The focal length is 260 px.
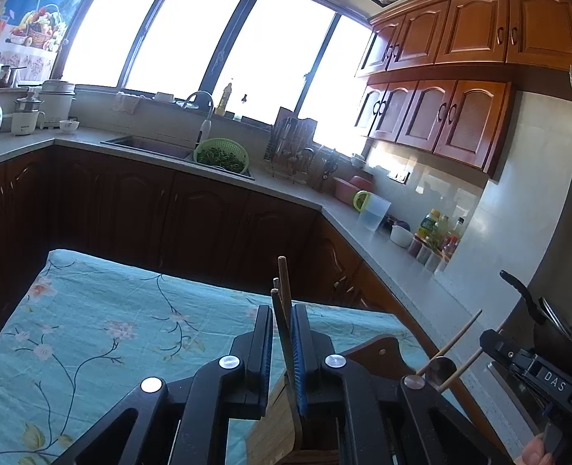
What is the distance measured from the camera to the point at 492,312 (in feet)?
1.959

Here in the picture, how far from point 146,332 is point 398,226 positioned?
114.7 cm

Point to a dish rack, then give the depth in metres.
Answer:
[294,146], 1.458 metres

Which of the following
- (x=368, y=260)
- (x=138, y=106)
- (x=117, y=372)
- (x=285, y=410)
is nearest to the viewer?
(x=285, y=410)

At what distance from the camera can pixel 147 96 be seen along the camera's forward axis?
54.91 inches

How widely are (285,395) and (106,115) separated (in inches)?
71.90

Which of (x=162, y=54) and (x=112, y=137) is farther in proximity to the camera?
(x=162, y=54)

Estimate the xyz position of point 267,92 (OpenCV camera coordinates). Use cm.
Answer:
(-12.4, -99.4, 161.4)

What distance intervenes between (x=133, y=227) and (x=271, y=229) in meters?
0.692

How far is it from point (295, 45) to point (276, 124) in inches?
29.21

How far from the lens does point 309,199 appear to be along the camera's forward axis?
1.278 metres

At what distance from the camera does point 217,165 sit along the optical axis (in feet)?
4.103

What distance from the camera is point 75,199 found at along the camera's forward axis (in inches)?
36.54

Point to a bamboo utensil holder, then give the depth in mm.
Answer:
(277, 432), 148 mm

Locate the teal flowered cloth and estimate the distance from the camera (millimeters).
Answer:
(91, 329), 247 millimeters

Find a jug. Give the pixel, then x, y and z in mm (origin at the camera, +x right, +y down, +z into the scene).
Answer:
(375, 213), at (424, -95, 1165)

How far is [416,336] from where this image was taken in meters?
0.543

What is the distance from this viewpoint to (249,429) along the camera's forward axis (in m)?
0.226

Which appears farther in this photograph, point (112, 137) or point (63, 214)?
point (112, 137)

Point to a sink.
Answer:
(153, 146)

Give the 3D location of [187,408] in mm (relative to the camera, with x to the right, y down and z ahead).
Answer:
(-26, 45, 51)

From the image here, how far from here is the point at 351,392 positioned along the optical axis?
2.31 inches

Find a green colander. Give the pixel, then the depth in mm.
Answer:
(221, 157), 1306 mm
